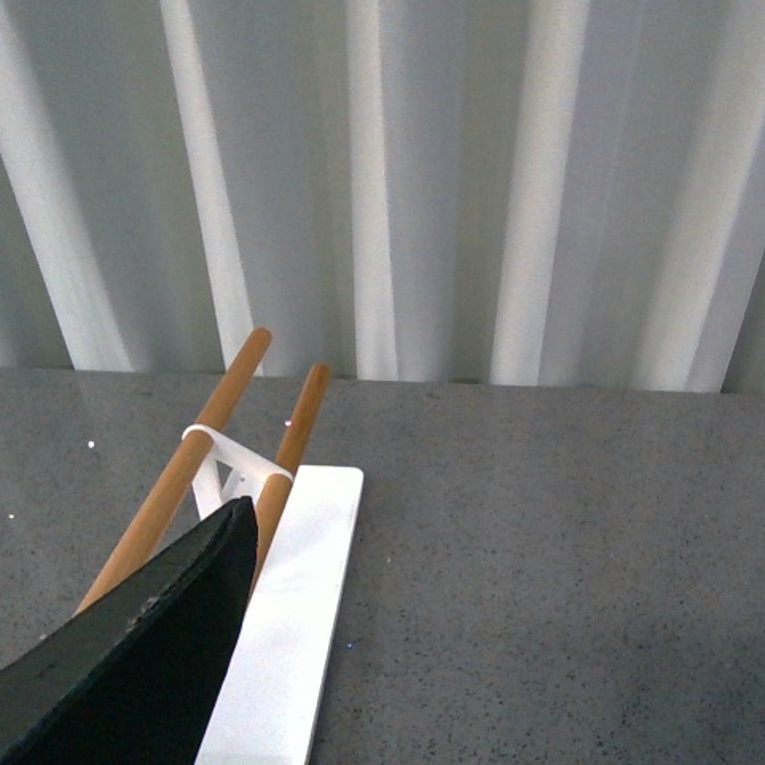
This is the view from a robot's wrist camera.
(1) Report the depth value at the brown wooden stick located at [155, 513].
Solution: 11.2 in
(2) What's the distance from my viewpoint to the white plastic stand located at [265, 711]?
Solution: 13.8 in
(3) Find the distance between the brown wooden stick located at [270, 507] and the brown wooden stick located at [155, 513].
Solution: 2.4 in
